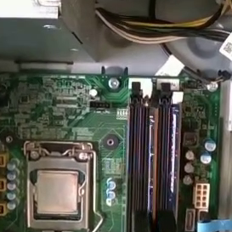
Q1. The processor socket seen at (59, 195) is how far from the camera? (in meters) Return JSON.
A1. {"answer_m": 0.249}

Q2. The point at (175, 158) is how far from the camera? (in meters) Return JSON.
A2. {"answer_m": 0.229}

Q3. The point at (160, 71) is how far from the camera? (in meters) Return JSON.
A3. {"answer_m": 0.252}

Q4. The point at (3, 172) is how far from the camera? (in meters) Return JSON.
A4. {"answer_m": 0.252}

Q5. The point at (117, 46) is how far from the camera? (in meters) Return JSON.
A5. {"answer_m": 0.255}

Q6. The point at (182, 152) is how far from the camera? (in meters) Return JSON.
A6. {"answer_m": 0.241}

